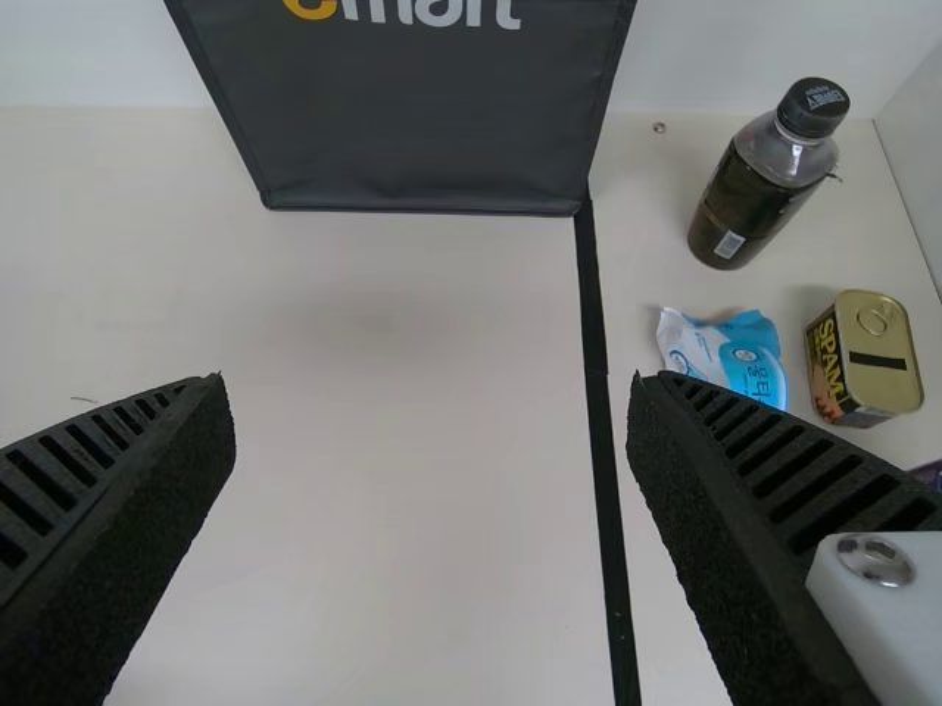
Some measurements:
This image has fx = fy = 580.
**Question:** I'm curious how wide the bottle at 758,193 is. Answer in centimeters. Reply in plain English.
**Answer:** Around 7.5 cm across.

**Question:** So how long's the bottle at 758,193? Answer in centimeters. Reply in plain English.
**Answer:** Around 17.0 cm, longest side.

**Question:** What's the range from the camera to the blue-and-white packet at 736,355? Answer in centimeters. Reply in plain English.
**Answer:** Its depth is about 42.8 cm.

